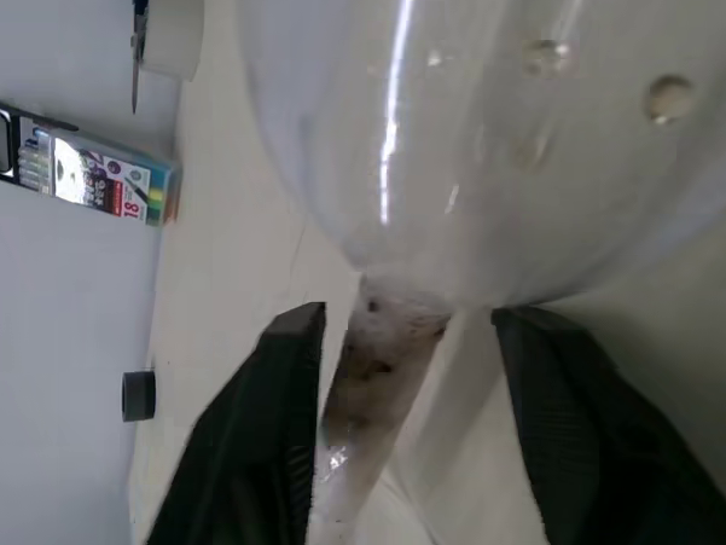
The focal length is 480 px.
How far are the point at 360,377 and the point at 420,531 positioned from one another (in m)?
0.061

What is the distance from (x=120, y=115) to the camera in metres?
0.508

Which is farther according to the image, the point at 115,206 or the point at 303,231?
the point at 115,206

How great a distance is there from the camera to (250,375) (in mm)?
71

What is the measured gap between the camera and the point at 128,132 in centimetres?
51.9

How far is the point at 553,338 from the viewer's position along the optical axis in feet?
0.255

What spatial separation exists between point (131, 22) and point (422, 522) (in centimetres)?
52.5

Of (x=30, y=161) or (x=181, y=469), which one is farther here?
(x=30, y=161)

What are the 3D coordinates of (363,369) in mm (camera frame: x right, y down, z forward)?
(0, 20, 99)

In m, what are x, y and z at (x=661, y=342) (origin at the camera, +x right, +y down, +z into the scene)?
(0.051, 0.012, 0.081)

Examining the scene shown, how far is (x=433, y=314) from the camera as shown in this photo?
0.091m

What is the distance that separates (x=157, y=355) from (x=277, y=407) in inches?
22.83

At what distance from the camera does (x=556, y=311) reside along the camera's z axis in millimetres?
89

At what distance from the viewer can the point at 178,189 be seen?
49.9cm

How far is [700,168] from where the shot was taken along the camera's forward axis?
0.085 m

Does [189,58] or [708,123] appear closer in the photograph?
[708,123]

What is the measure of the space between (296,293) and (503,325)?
0.518ft
